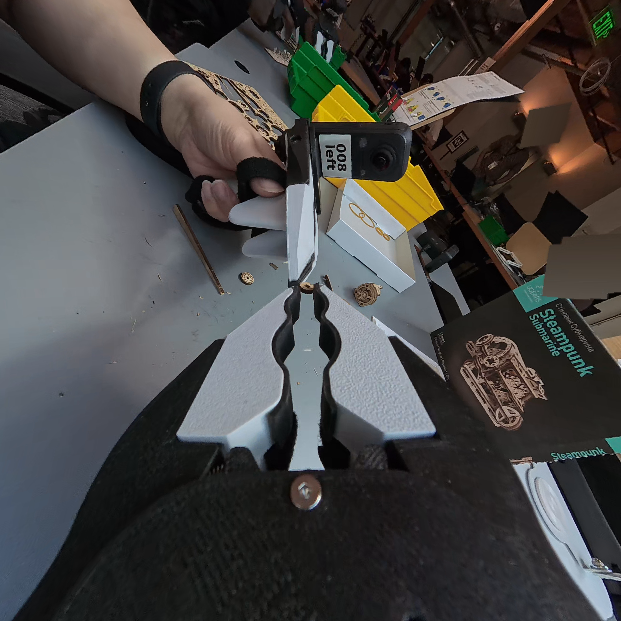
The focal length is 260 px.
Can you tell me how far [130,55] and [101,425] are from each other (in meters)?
0.304

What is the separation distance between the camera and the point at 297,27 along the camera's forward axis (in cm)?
82.1

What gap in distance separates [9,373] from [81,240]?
9.6 centimetres

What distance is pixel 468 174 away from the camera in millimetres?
2146

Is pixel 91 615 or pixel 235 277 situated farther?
pixel 235 277

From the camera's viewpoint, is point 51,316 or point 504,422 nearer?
point 51,316

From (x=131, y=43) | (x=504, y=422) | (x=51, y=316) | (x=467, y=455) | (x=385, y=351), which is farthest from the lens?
(x=504, y=422)

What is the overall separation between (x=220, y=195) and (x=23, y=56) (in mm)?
405

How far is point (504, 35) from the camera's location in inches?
179.93

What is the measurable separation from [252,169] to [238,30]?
87.8 cm

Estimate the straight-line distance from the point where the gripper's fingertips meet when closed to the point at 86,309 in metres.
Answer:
0.137

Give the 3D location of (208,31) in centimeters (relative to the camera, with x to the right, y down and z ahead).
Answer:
(-28.5, -78.2, 72.9)

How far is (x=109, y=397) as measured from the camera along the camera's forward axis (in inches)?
5.74

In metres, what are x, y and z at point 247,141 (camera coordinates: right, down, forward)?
(-0.048, -0.129, 0.199)

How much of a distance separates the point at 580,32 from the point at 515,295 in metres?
6.502

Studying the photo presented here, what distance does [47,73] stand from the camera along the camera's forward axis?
35.1cm

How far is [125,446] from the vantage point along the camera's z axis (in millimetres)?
62

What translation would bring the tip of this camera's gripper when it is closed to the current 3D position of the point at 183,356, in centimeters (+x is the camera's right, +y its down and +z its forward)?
(-8.7, 4.5, 2.8)

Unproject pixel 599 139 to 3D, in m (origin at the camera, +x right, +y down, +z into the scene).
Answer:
(4.748, -2.811, 4.276)

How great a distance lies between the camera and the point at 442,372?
1.292ft

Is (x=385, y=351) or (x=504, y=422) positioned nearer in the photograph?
(x=385, y=351)

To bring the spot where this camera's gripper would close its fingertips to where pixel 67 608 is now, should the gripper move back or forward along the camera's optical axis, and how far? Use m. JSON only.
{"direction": "back", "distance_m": 0.115}

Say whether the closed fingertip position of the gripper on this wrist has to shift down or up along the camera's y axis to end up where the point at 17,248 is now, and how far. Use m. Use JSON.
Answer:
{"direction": "up", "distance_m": 0.024}

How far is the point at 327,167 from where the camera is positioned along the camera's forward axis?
25.4 centimetres

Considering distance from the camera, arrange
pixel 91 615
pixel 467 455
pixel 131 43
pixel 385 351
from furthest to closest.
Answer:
pixel 131 43
pixel 385 351
pixel 467 455
pixel 91 615

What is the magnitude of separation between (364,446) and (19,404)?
164 mm

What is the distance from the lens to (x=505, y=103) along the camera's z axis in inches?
181.47
